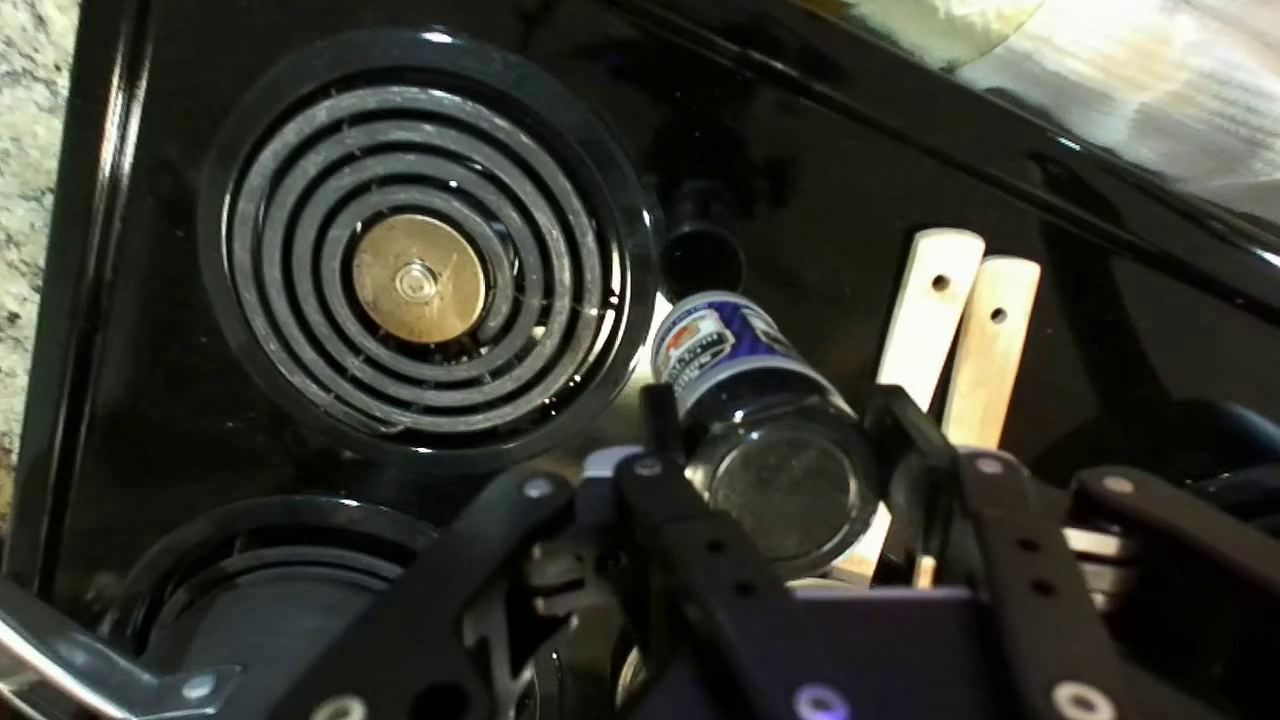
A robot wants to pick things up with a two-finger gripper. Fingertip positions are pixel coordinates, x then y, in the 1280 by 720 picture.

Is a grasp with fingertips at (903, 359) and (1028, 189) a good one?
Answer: No

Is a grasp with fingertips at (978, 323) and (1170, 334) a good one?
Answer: No

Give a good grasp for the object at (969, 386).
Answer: [[862, 323], [1051, 346]]

